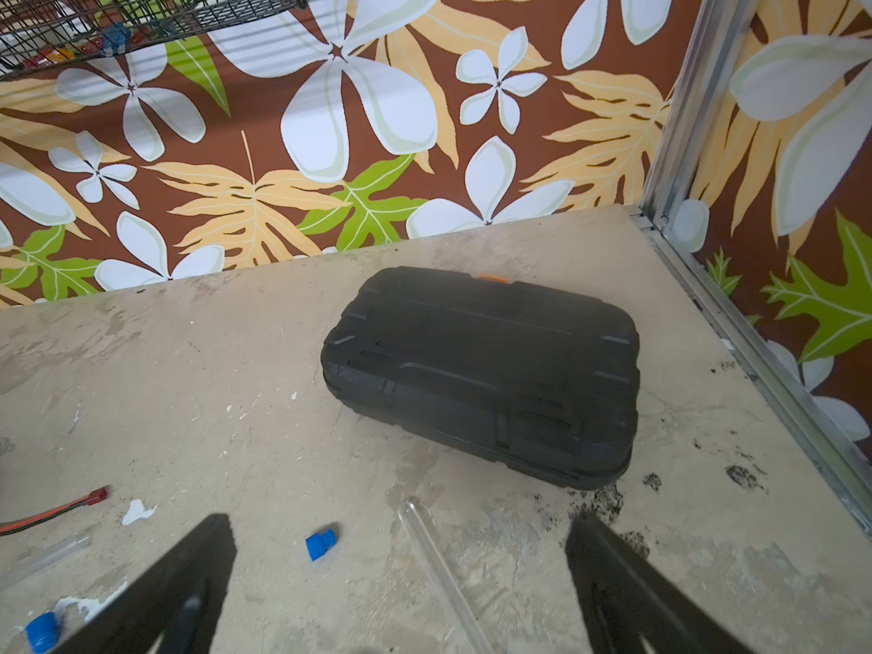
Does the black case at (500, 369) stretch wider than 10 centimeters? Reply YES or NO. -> YES
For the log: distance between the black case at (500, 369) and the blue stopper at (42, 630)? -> roughly 38.6 centimeters
